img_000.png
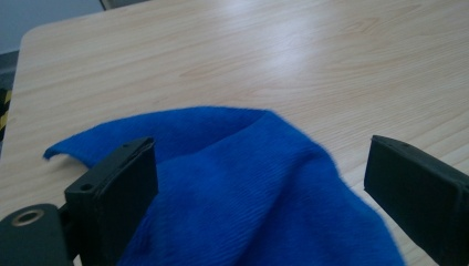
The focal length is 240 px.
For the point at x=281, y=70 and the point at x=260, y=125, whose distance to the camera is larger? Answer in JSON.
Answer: {"answer": "point at x=281, y=70"}
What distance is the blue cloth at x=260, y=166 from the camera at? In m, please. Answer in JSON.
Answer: {"answer_m": 0.143}
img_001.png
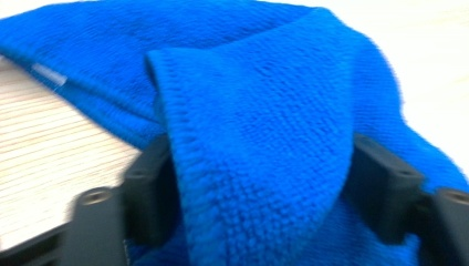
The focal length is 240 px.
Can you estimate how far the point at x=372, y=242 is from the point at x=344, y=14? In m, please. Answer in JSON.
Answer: {"answer_m": 0.162}
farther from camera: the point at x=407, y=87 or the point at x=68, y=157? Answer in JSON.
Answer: {"answer": "point at x=407, y=87"}
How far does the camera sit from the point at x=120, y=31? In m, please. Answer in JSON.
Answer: {"answer_m": 0.112}
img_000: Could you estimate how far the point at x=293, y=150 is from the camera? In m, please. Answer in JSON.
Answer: {"answer_m": 0.148}
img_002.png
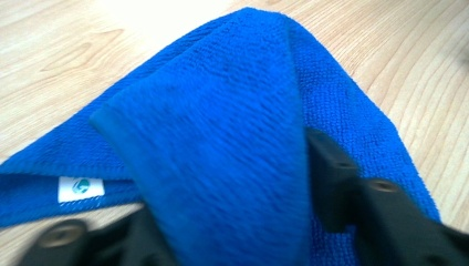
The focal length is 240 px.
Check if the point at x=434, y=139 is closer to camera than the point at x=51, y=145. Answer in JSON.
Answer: {"answer": false}
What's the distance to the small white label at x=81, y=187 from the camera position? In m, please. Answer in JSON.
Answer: {"answer_m": 0.098}
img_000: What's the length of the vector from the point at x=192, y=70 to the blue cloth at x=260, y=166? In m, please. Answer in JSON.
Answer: {"answer_m": 0.151}
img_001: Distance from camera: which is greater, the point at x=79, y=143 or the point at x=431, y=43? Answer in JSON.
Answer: {"answer": "point at x=431, y=43"}
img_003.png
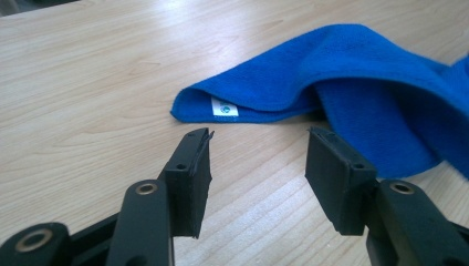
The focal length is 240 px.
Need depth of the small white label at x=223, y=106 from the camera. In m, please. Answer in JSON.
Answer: {"answer_m": 0.206}
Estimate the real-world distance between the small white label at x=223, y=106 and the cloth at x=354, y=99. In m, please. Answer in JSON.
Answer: {"answer_m": 0.102}
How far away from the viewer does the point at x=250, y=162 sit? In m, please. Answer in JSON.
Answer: {"answer_m": 0.179}
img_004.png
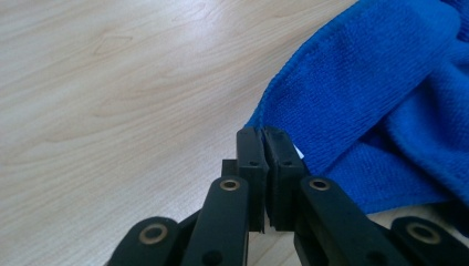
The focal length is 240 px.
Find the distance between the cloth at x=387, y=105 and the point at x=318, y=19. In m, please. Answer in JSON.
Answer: {"answer_m": 0.120}
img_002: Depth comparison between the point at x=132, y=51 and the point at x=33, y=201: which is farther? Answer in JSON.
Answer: {"answer": "point at x=132, y=51"}
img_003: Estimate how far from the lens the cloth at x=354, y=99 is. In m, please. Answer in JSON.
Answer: {"answer_m": 0.177}
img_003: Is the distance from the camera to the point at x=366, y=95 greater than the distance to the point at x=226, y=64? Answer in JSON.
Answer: {"answer": false}
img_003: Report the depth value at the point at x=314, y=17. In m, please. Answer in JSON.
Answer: {"answer_m": 0.320}
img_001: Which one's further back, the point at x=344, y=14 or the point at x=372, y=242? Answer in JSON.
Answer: {"answer": "point at x=344, y=14"}
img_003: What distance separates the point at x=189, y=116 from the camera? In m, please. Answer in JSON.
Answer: {"answer_m": 0.199}
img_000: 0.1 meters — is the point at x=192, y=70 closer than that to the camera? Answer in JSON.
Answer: {"answer": false}
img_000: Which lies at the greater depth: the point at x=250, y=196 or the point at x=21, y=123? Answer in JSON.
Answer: {"answer": "point at x=21, y=123"}
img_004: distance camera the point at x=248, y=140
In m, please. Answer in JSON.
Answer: {"answer_m": 0.096}
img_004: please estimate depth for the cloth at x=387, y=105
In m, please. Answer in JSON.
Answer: {"answer_m": 0.141}
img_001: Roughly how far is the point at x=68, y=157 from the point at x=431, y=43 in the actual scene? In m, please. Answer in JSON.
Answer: {"answer_m": 0.240}
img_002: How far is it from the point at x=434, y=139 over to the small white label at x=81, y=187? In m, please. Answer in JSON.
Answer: {"answer_m": 0.184}
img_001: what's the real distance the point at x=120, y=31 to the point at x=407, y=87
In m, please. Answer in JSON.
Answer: {"answer_m": 0.167}
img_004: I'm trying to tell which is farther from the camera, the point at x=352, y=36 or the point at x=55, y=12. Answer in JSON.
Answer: {"answer": "point at x=55, y=12"}
